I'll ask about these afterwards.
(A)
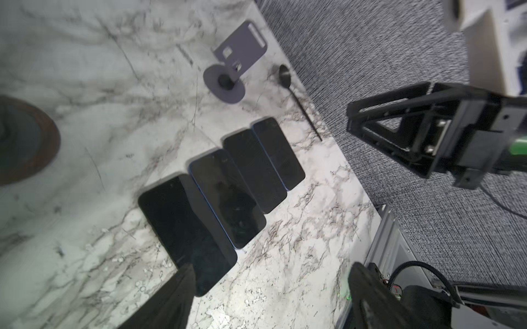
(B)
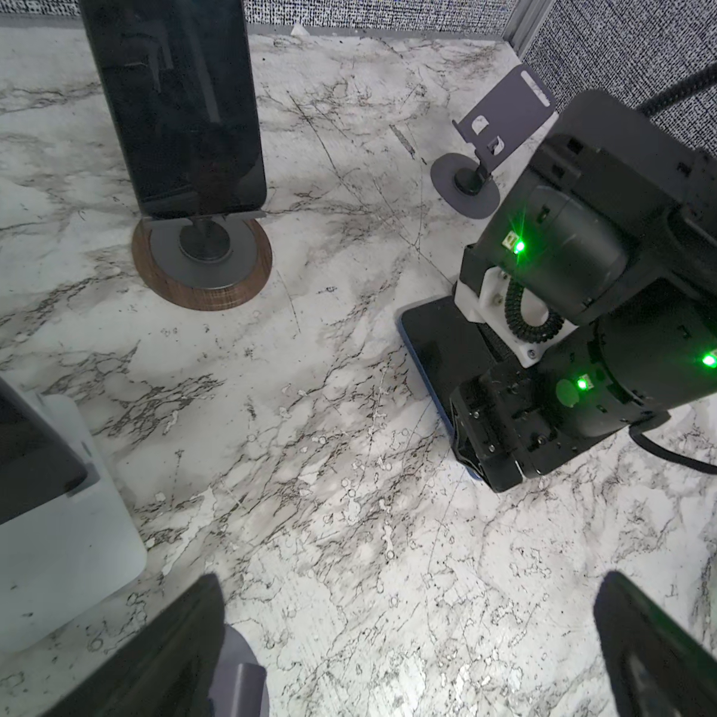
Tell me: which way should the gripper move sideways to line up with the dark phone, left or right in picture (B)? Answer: left
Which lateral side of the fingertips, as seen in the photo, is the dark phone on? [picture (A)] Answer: left
